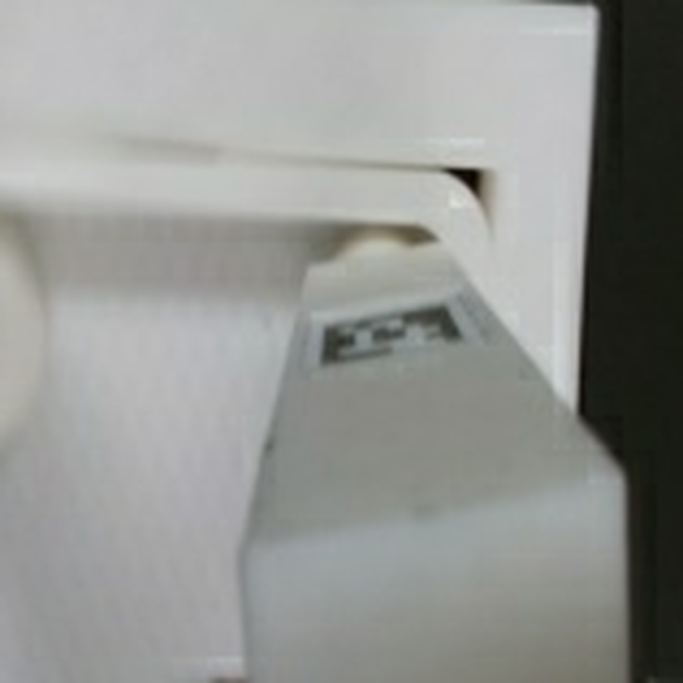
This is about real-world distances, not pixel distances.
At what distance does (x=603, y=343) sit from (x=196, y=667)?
12.3 centimetres

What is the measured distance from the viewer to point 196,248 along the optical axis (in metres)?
0.182

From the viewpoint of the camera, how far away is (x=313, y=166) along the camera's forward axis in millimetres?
154

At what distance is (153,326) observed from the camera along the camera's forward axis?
18.4 cm

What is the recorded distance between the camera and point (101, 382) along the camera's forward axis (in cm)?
18.6

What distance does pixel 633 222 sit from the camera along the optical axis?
0.582 ft

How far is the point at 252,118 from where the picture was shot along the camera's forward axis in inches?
5.98

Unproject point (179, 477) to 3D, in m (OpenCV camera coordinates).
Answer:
(-0.044, 0.021, 0.188)

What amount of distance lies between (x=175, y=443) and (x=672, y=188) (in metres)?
0.138

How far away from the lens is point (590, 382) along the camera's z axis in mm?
182

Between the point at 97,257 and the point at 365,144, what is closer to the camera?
the point at 365,144

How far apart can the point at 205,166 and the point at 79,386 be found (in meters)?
0.059

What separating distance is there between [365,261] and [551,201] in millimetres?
43

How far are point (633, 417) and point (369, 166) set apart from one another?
3.39 inches

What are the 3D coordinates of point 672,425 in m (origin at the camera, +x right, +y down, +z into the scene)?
(0.091, 0.013, 0.182)

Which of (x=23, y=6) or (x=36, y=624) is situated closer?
(x=23, y=6)

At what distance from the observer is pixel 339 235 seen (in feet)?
0.576

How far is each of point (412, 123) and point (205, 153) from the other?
46mm

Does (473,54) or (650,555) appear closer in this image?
(473,54)

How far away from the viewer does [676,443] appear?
0.183m

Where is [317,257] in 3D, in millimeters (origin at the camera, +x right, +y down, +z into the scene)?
(-6, -12, 181)
